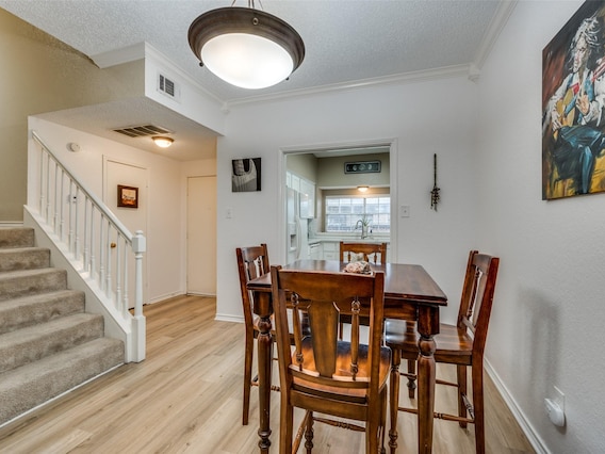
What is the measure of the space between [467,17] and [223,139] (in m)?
2.70

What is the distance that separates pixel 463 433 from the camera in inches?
64.3

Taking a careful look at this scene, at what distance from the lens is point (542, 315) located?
151 cm

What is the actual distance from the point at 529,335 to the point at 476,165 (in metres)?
1.65

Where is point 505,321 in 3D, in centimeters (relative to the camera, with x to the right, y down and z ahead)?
(143, 66, 202)

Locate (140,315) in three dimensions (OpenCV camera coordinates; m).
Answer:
(-1.42, 0.78, 2.53)

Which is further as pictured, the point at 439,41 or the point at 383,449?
the point at 439,41

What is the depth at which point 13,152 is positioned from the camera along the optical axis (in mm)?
3069

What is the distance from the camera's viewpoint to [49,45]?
297 cm

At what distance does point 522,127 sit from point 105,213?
332 centimetres

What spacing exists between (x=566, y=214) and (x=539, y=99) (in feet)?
2.30

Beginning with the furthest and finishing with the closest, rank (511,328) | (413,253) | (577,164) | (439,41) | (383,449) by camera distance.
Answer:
1. (413,253)
2. (439,41)
3. (511,328)
4. (383,449)
5. (577,164)

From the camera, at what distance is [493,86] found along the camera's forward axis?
2.32 metres

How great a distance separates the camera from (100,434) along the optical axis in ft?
5.37

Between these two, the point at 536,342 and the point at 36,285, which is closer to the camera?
the point at 536,342

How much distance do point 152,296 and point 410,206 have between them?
382 centimetres

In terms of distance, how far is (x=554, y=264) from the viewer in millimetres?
1406

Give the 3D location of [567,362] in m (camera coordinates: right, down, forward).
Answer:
(1.19, 0.61, 1.29)

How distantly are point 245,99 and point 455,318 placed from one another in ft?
11.0

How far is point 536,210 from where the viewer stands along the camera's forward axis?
159cm

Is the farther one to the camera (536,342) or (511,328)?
(511,328)

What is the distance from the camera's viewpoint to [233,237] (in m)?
3.54

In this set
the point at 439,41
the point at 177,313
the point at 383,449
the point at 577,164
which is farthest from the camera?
the point at 177,313
